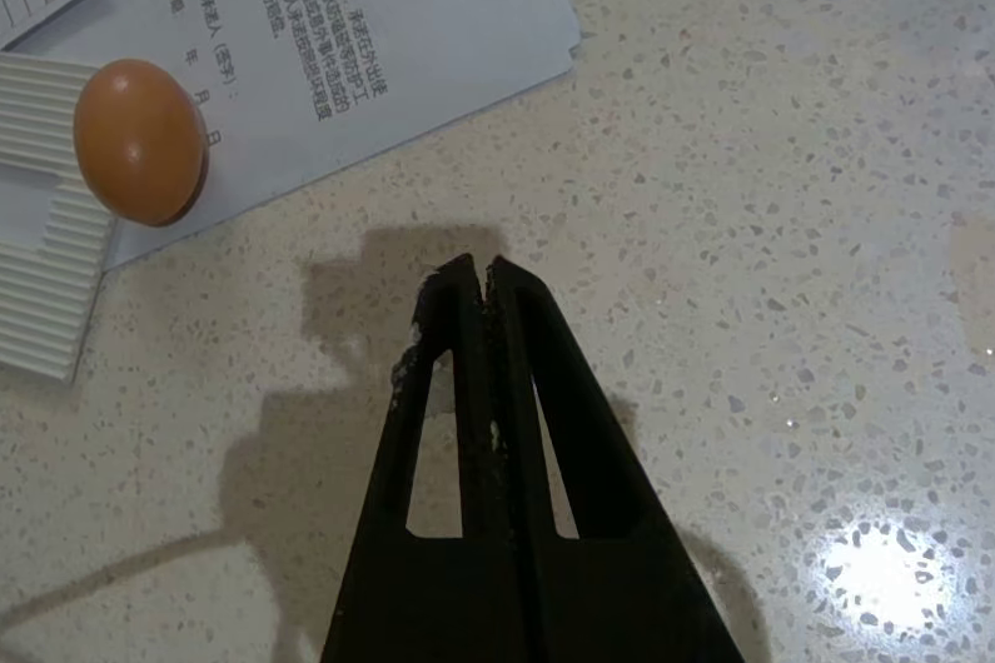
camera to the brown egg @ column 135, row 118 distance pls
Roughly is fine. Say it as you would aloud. Two hundred eighty-four millimetres.
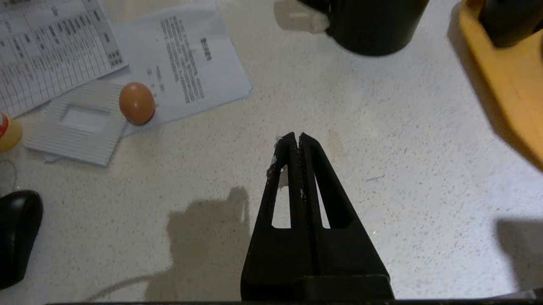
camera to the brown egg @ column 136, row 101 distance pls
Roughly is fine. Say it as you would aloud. Three hundred seventy-two millimetres.
